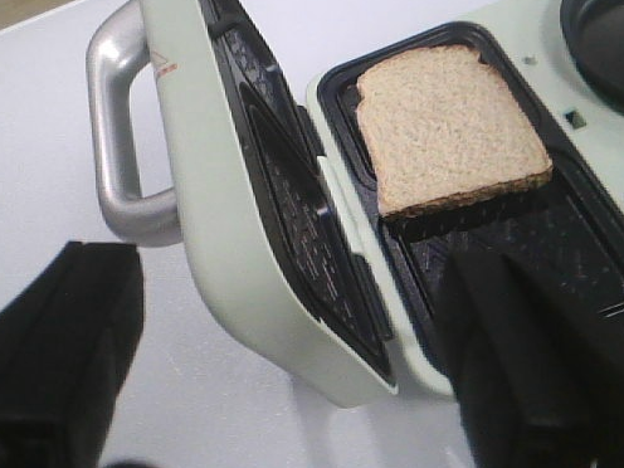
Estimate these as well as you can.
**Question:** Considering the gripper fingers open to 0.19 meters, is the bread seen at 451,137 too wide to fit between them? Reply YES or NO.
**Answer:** NO

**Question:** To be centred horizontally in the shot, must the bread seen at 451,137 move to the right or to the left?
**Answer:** left

